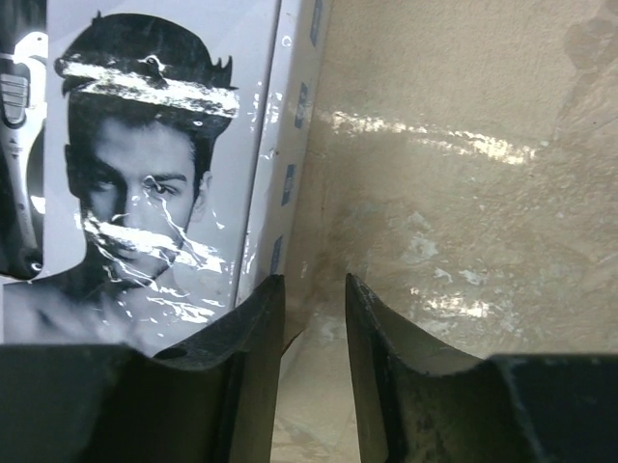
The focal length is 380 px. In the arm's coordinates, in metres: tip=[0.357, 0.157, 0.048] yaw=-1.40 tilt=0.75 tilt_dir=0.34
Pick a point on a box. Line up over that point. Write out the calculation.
Box: at (149, 195)
Going straight down, the gripper lands at: (325, 264)
Gap right in the picture ≈ -0.050 m
Gap up in the picture ≈ 0.035 m
Picture right, in the arm's axes = (cos(yaw), sin(yaw)) = (cos(-1.40), sin(-1.40)) = (0.170, -0.985)
Picture up, in the arm's axes = (-sin(yaw), cos(yaw)) = (0.985, 0.170)
Move = gap right · picture right + gap up · picture up = -0.050 · (0.170, -0.985) + 0.035 · (0.985, 0.170) = (0.026, 0.055) m
New position = tip + move = (0.357, 0.157) + (0.026, 0.055) = (0.383, 0.212) m
Length of the move = √(0.026² + 0.055²) = 0.061 m
Lined up before the move (within 0.02 m)? 0.061 ≥ 0.02, so no
